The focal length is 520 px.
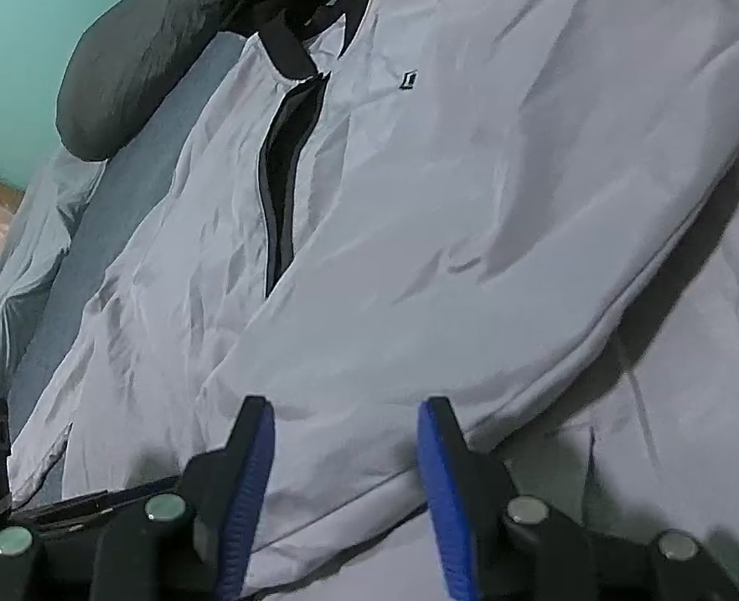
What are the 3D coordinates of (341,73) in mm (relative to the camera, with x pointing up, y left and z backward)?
(170, 20, -360)

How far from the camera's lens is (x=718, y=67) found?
0.115 meters

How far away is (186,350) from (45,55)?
156.0cm

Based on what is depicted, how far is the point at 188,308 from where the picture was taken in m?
0.332

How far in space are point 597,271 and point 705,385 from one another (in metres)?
0.044

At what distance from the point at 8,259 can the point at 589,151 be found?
1.730 meters

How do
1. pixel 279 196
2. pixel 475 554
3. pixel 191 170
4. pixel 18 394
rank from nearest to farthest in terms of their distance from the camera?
pixel 475 554
pixel 279 196
pixel 191 170
pixel 18 394

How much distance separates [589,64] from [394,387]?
0.129 meters

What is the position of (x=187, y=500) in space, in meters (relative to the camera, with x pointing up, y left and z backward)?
(-0.038, 0.033, -0.086)

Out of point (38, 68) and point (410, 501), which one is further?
point (38, 68)

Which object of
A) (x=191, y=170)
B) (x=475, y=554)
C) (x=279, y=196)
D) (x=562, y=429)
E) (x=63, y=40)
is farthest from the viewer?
(x=63, y=40)

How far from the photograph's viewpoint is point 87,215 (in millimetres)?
1144

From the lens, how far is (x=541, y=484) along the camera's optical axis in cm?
13.4

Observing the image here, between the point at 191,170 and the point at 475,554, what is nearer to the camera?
the point at 475,554

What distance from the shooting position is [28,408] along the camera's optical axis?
0.759m

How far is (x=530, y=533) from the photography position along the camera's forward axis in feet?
0.253

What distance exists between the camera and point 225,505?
8.8 centimetres

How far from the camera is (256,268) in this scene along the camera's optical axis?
0.289 meters

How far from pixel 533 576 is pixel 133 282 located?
449 millimetres

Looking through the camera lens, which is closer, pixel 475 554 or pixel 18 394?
pixel 475 554

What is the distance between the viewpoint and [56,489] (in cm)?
47.6

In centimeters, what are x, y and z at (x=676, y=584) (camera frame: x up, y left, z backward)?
(-4.6, -4.9, -6.2)

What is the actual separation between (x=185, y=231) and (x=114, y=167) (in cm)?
93.3
